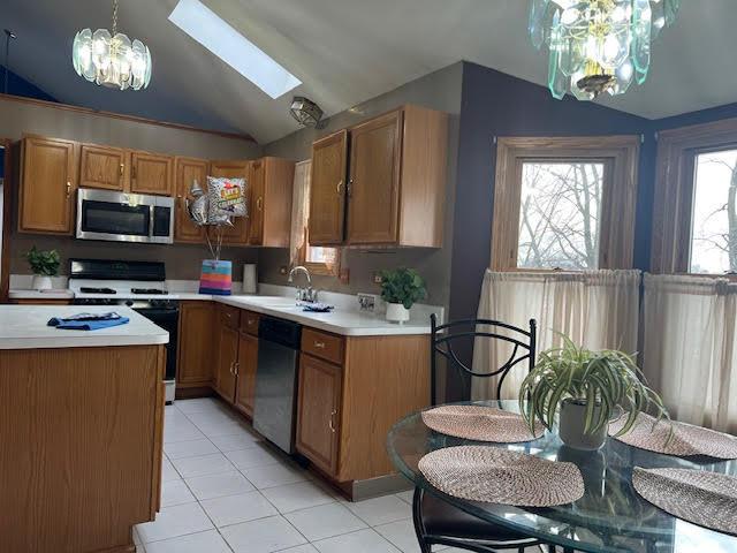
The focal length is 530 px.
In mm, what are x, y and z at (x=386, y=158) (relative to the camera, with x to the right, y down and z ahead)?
(100, -663, 2953)

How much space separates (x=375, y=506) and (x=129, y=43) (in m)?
2.71

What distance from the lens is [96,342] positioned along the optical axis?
78.0 inches

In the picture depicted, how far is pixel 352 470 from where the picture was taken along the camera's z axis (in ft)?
8.81

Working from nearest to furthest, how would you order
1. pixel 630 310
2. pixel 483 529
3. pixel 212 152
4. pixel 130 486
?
pixel 483 529
pixel 130 486
pixel 630 310
pixel 212 152

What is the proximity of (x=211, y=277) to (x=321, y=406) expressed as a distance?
92.0 inches

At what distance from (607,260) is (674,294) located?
38 cm

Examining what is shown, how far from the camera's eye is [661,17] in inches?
55.2

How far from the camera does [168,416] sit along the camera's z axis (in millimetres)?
3992

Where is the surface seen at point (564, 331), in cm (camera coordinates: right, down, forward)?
(101, 28, 271)

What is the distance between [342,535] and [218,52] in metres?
3.64

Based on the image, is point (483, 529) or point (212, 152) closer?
point (483, 529)

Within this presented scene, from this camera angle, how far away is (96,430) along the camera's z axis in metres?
2.00

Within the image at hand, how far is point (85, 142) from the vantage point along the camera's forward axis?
471 centimetres

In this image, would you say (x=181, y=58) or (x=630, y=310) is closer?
(x=630, y=310)

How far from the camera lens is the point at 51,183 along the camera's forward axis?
434 cm

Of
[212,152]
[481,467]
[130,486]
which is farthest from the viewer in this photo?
[212,152]

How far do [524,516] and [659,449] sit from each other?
0.63m

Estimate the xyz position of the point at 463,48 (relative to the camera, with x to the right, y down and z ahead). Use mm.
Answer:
(504, -1207, 2787)

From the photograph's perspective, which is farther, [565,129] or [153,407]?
[565,129]

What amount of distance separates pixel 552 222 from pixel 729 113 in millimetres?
920

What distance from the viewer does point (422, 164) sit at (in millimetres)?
2891

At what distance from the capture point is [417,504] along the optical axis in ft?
4.92
